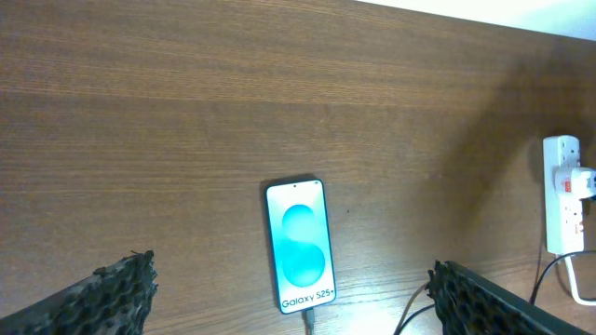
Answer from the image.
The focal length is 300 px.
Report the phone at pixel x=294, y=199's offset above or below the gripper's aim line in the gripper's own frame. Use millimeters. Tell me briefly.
Move the gripper 126 mm down.

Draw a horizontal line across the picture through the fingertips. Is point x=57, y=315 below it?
Yes.

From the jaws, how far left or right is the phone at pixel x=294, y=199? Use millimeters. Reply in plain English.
Roughly 4 mm to the left for the phone at pixel x=294, y=199.

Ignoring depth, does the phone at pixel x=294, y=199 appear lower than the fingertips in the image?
No.

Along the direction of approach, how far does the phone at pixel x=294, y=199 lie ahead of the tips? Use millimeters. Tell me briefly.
Still 245 mm.

